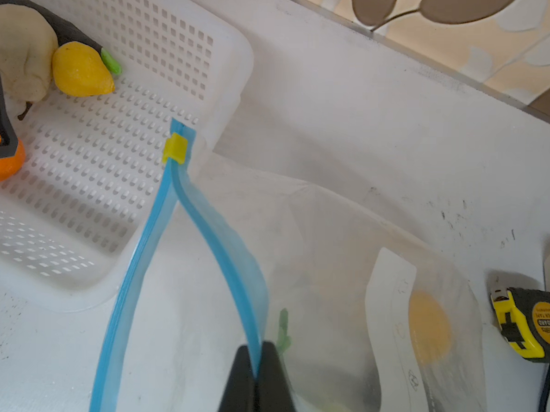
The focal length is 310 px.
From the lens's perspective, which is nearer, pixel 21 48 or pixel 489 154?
pixel 21 48

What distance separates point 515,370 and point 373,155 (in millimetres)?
270

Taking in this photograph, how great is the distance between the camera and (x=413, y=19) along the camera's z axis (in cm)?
46.0

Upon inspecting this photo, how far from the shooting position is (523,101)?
1.702 ft

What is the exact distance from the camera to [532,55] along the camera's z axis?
45.3cm

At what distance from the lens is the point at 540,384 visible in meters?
0.374

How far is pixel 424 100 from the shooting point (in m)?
0.455

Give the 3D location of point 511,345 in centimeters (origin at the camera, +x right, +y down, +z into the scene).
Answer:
(26.3, 14.5, 37.8)

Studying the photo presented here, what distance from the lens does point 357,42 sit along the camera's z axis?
1.505ft

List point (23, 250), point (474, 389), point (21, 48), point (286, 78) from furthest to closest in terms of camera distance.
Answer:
point (286, 78), point (474, 389), point (21, 48), point (23, 250)

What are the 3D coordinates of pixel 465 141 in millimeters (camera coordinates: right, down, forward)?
(264, -86, 449)

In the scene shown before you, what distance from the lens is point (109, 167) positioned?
32.7 cm

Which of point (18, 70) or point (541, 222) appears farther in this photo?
point (541, 222)

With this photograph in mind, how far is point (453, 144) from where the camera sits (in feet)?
1.454

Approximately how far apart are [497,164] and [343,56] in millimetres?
256

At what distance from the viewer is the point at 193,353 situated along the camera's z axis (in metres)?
0.301

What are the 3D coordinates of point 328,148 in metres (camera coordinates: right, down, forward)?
(0.067, -0.070, 0.398)

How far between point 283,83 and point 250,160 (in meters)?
0.118

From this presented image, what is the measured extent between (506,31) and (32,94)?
0.595 meters

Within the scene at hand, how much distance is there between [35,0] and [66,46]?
0.339 feet

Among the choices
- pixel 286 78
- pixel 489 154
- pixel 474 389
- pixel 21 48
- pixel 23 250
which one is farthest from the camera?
pixel 489 154

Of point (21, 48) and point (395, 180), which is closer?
point (21, 48)

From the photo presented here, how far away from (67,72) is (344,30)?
37.4 cm
